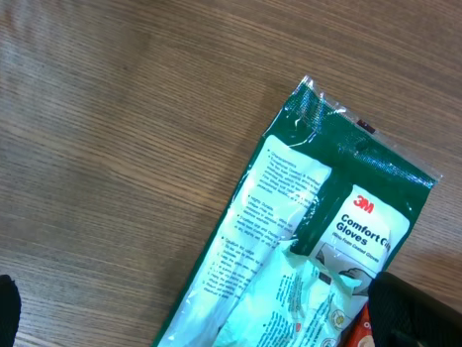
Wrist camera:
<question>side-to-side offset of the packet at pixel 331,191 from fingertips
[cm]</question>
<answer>right by 9 centimeters</answer>
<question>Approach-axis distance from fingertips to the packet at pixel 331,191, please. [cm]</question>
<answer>approximately 13 centimeters</answer>
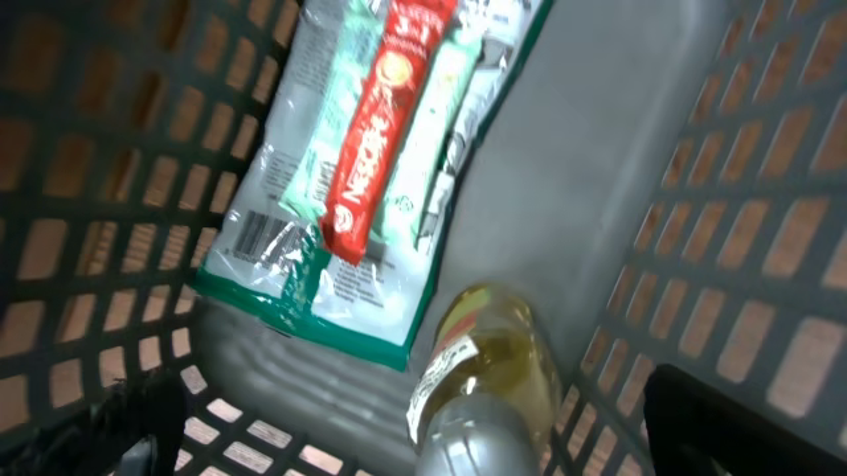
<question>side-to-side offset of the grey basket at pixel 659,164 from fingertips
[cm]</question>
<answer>right by 13 centimeters</answer>
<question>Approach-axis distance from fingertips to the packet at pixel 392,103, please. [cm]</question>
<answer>approximately 16 centimeters</answer>
